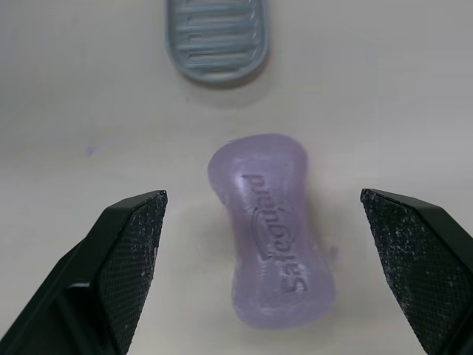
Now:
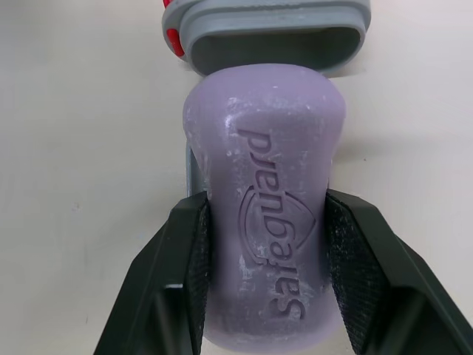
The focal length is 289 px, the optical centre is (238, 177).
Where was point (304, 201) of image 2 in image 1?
moved
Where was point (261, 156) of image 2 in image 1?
moved
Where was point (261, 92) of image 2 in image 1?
moved
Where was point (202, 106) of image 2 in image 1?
moved
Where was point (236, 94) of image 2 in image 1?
moved
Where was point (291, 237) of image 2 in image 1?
moved
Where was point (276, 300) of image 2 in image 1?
moved
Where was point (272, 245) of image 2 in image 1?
moved
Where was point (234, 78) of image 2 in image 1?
moved
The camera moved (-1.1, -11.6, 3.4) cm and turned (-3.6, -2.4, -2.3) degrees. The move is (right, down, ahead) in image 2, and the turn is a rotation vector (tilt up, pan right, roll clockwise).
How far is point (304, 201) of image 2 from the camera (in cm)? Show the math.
In image 1: it moved, so can't triangulate
Depth by eye: about 7.9 cm
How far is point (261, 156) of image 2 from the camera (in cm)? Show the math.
In image 1: it moved, so can't triangulate
Depth by eye: about 7.8 cm
